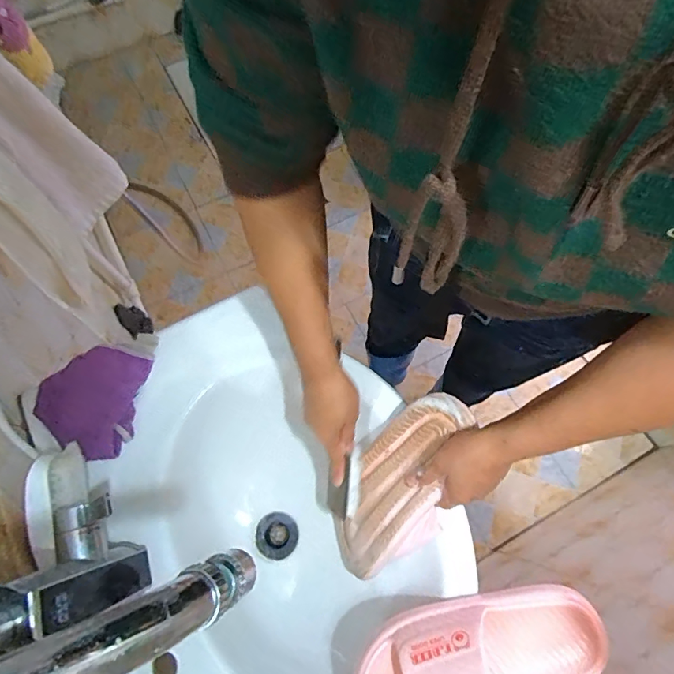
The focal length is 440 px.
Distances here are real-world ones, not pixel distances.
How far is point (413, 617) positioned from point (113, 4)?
234.4 centimetres

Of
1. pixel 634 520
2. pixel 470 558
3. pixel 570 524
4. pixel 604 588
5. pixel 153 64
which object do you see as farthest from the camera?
pixel 153 64

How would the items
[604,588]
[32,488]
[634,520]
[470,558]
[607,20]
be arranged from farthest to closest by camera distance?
[634,520] > [604,588] > [470,558] > [32,488] > [607,20]

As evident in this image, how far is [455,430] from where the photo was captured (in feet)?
1.596

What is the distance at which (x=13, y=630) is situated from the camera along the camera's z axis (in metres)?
0.290

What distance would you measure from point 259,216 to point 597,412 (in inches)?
13.02

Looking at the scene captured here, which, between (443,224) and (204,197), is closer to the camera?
(443,224)

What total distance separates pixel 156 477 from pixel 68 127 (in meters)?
0.392

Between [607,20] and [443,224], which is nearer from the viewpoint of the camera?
[607,20]

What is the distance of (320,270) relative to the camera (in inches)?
16.91

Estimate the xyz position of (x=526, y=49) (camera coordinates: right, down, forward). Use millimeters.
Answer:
(64, -97, 148)

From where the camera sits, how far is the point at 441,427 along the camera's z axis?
0.495 meters

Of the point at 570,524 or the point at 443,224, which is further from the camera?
the point at 570,524

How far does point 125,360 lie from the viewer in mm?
560

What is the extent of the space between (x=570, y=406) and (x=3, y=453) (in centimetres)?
56.6

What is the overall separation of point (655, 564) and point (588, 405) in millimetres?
525

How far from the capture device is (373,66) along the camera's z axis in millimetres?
209

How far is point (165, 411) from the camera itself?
552mm

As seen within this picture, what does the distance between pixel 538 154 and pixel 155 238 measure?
1449mm

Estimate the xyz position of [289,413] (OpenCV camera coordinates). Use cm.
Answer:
(-6.7, 10.7, 61.7)

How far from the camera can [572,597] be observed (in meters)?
0.462

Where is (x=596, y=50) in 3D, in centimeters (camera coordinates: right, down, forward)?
(8.3, -9.2, 14.1)

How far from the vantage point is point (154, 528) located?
1.619 ft
